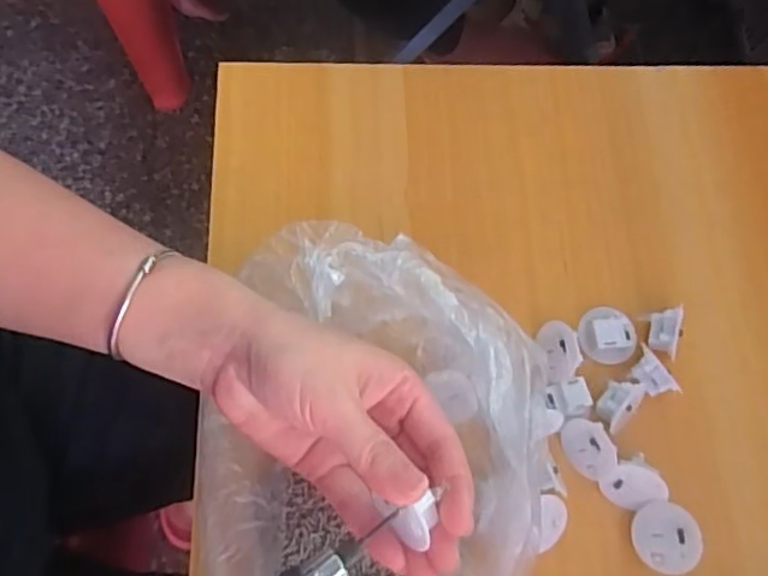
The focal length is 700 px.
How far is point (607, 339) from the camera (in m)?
0.39
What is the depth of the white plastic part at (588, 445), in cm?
36.7
